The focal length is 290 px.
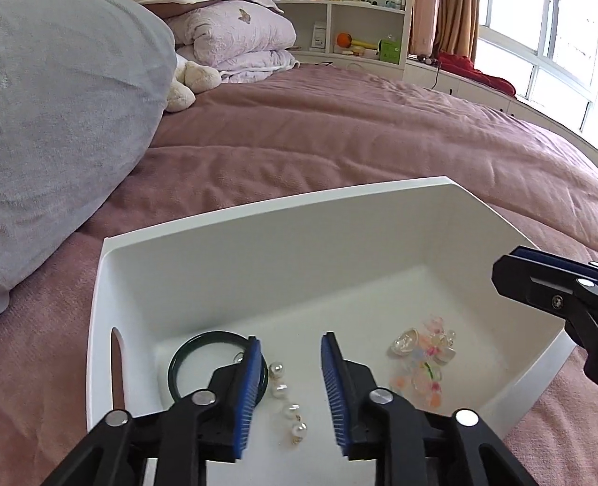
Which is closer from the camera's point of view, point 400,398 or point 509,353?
point 400,398

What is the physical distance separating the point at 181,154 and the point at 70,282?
0.272 metres

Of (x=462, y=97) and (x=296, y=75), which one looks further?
(x=462, y=97)

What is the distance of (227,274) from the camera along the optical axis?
0.190 meters

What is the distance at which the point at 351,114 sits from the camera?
51.6cm

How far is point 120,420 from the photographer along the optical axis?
0.182 feet

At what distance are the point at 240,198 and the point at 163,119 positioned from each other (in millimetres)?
368

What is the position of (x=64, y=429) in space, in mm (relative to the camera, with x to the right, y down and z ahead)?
(-172, 131, 122)

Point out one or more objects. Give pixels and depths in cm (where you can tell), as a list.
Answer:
- pink bed (331,136): 44.6 cm
- dark green ring (186,352)
- white bin (266,248): 19.1 cm

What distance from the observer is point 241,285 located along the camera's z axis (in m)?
0.201

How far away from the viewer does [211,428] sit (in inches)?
2.45

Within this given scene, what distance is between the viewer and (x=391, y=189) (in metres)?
0.209

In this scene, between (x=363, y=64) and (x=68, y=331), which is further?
(x=363, y=64)

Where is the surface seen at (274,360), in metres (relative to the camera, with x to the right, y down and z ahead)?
(-0.018, 0.086, 0.199)

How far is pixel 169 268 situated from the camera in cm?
16.9

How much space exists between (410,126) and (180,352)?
53.0cm

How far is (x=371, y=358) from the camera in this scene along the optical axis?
202mm

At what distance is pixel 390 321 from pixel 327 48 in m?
1.412
